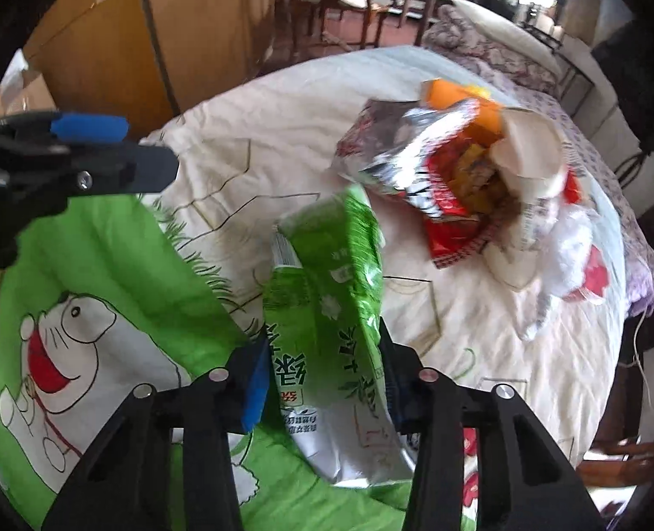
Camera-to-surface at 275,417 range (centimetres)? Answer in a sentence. The picture puts the surface at 275,417 at a depth of 10.5cm.
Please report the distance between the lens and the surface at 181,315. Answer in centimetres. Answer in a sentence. As far as I can tell, the surface at 181,315 is 11.6cm from the camera.
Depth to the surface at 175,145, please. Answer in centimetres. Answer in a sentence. The picture puts the surface at 175,145 at a depth of 17.7cm.
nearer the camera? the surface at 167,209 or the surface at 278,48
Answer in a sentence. Comparing how far the surface at 167,209 and the surface at 278,48 are from the camera, the nearer is the surface at 167,209.
